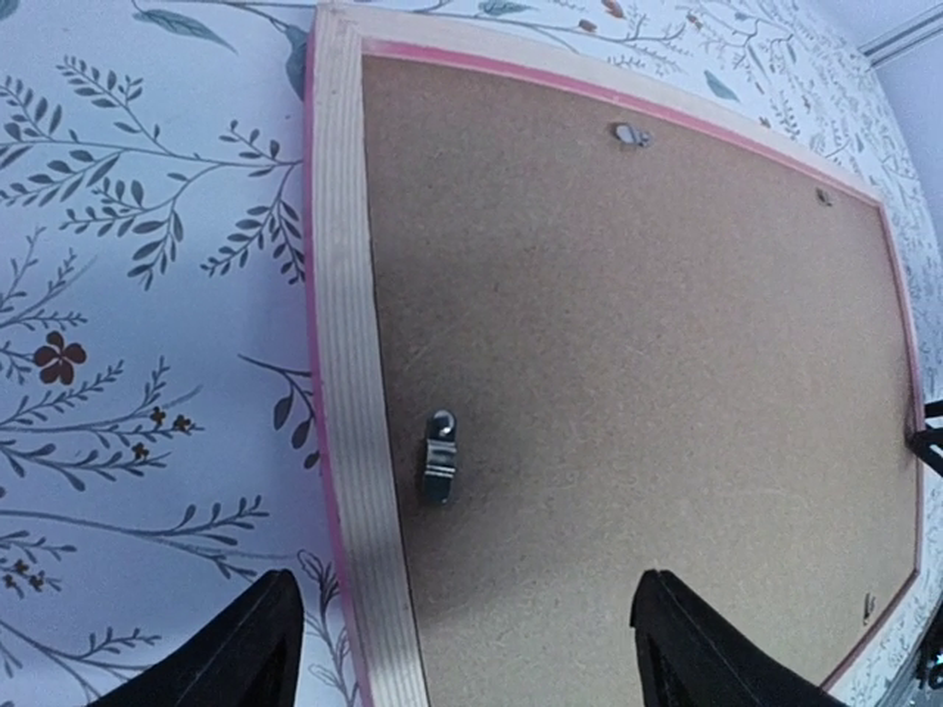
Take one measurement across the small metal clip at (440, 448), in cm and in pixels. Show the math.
Real size ≈ 2.6 cm
Edge pixels: (436, 504), (444, 410)
Size in the image = √((444 - 436)² + (504 - 410)²) = 94 px
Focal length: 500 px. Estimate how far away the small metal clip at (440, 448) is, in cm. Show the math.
Depth = focal length · real size / size in the image = 500 · 2.6 / 94 = 13.8 cm
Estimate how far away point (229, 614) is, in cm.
7.2
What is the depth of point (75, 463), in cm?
9.8
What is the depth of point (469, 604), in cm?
13.2
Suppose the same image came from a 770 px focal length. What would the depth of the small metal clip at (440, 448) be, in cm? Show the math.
Depth = focal length · real size / size in the image = 770 · 2.6 / 94 = 21.3 cm
